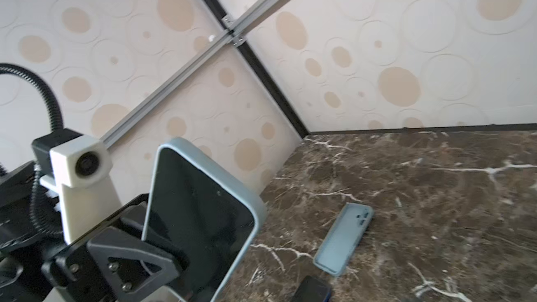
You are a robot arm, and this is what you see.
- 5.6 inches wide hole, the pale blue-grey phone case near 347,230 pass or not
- Yep.
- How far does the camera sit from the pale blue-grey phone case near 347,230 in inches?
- ~22.6 inches.
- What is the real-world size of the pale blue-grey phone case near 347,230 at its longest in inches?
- ~5.9 inches.
